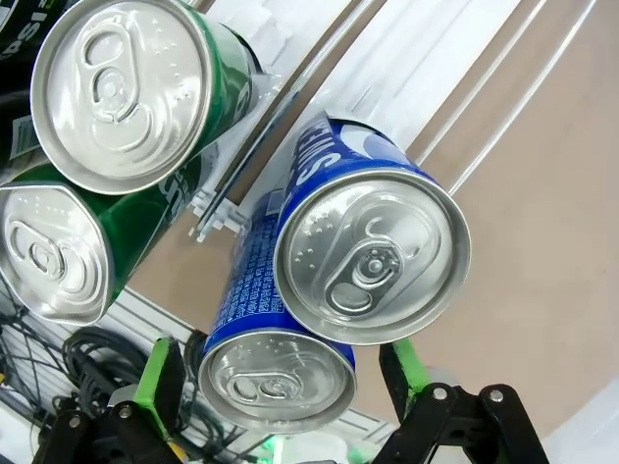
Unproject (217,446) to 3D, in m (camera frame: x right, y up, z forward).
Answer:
(-0.167, -0.386, 0.550)

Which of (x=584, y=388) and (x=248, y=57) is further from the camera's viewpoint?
(x=584, y=388)

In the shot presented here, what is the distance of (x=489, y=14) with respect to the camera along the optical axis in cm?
17.4

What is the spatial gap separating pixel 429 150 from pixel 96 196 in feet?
0.633

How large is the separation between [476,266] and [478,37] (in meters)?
0.165

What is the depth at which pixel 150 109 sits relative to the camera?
0.236 feet

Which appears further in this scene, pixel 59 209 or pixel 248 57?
pixel 248 57

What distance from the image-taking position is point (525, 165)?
221 mm

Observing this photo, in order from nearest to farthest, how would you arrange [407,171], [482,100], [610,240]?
[407,171], [482,100], [610,240]

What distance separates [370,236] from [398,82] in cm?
14.6

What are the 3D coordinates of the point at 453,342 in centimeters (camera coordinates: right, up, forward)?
(12.6, -9.6, 28.6)

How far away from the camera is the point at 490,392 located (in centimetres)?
8.8

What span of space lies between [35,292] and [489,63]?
26.2cm

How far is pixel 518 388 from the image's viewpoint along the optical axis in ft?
1.059

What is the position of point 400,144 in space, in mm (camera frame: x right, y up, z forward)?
(55, 53, 209)

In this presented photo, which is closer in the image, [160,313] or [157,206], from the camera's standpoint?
[157,206]

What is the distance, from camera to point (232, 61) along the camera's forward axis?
89mm

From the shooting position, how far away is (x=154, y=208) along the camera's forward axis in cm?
11.7

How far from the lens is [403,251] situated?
0.087 m

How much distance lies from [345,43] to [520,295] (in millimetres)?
243

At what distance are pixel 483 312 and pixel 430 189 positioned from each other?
238mm

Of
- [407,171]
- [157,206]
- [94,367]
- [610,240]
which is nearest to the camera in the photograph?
[407,171]

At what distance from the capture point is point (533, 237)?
0.806 ft
